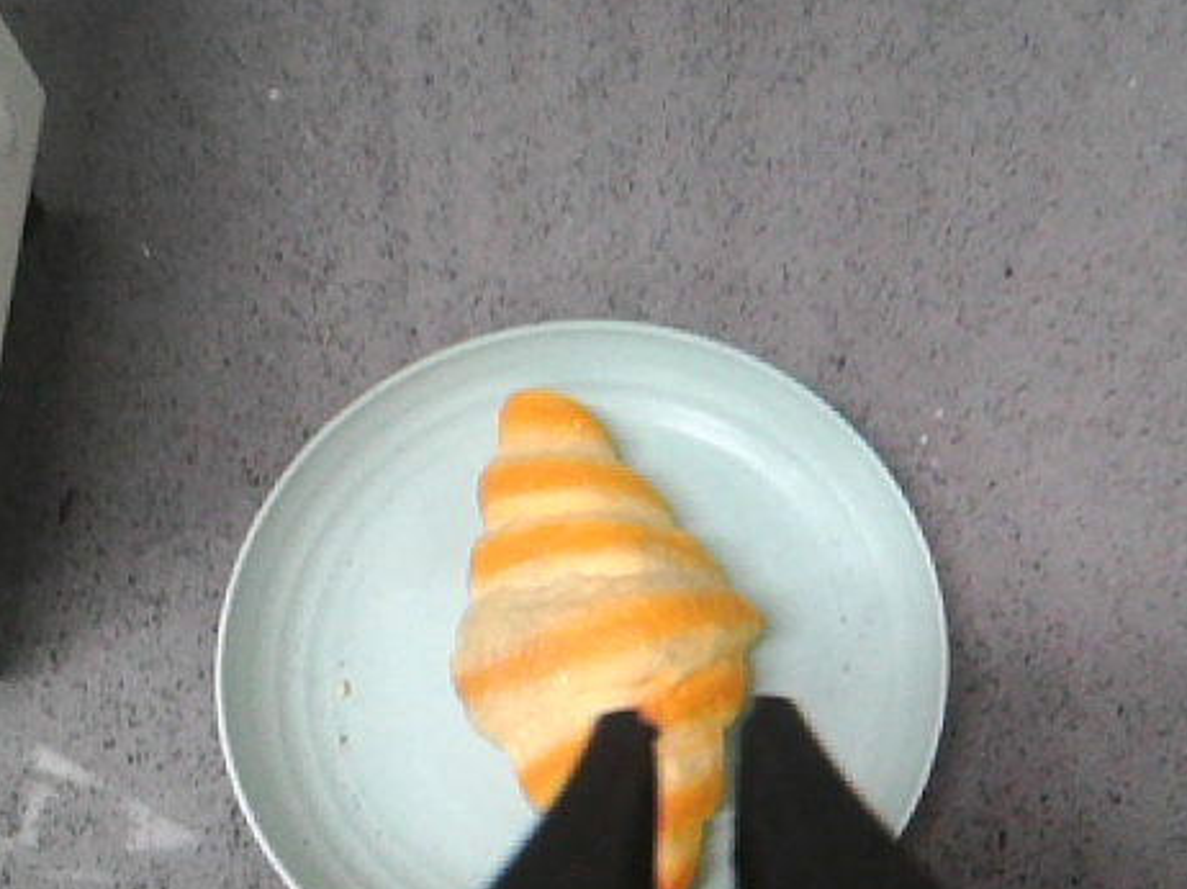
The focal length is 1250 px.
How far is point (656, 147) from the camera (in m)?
0.47
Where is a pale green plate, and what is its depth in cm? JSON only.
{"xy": [376, 800], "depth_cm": 35.0}
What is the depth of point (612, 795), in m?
0.10
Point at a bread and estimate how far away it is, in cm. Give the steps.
Location: (599, 612)
Opposite edges: (492, 738), (708, 556)
Span in pixels = √((708 − 492)² + (738 − 556)²) = 282 px
Real span ≈ 7.6 cm
Distance = focal length × real span / span in pixels = 1250 × 7.6 / 282 = 33.7 cm
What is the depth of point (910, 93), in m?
0.48
